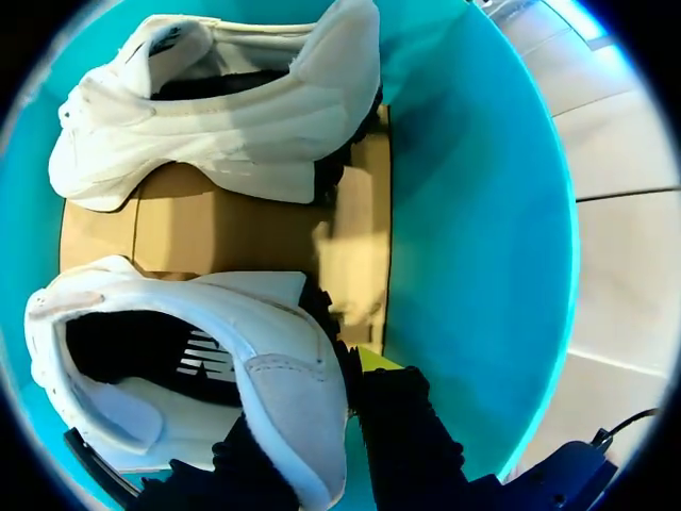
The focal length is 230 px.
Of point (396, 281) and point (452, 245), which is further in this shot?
point (396, 281)

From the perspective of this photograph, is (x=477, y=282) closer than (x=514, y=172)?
No

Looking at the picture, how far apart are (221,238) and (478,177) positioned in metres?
0.16

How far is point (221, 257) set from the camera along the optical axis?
0.14 metres

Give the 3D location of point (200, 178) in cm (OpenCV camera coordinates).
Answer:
(-10.5, -6.3, 13.9)

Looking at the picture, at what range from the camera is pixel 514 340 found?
6.1cm

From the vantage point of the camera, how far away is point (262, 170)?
11.7 centimetres

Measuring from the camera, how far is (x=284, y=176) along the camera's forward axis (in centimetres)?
12.4

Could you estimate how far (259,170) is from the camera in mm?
116

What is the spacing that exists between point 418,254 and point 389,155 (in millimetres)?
93

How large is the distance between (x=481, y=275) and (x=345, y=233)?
4.00 inches

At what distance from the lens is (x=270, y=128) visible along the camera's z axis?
8.0 cm

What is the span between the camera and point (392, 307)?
0.536ft

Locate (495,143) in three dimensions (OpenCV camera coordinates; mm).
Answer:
(67, -50, 69)

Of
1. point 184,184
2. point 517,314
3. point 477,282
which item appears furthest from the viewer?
point 184,184

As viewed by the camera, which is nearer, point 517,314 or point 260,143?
point 517,314

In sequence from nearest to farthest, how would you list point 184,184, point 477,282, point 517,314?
1. point 517,314
2. point 477,282
3. point 184,184

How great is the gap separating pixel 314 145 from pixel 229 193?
8.3 centimetres

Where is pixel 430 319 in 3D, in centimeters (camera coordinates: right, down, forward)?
(5.2, 3.4, 11.7)

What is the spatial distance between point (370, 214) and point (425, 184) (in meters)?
0.05

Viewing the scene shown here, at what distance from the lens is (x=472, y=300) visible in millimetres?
87

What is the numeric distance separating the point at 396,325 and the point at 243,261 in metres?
0.12

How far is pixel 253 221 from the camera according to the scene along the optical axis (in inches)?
5.88
